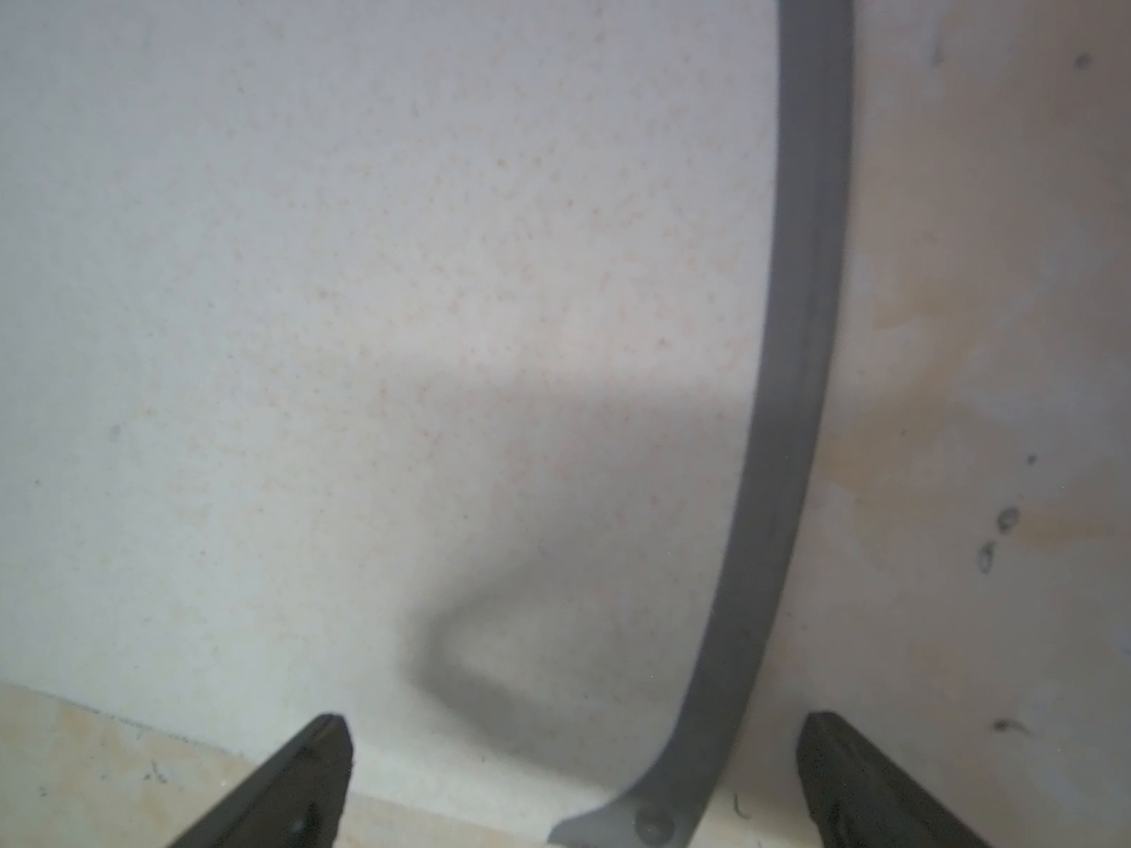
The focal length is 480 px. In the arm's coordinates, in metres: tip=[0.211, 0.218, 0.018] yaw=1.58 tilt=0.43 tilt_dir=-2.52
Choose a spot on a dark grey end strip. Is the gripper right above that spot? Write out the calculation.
Dark grey end strip: pixel (801, 367)
Going straight down, the gripper lands at: (583, 697)
Gap right in the image ≈ 0.038 m
Gap up in the image ≈ 0.064 m
Image right, in the arm's axes = (cos(yaw), sin(yaw)) = (cos(1.58), sin(1.58)) = (-0.009, 1.000)
Image up, in the arm's axes = (-sin(yaw), cos(yaw)) = (-1.000, -0.009)
Move = gap right × image right + gap up × image up = 0.038 × (-0.009, 1.000) + 0.064 × (-1.000, -0.009) = (-0.064, 0.037) m
New position = tip + move = (0.211, 0.218) + (-0.064, 0.037) = (0.147, 0.255) m
Length of the move = √((-0.064)² + 0.037²) = 0.074 m
Lined up (within 0.02 m)? 0.074 ≥ 0.02, so no
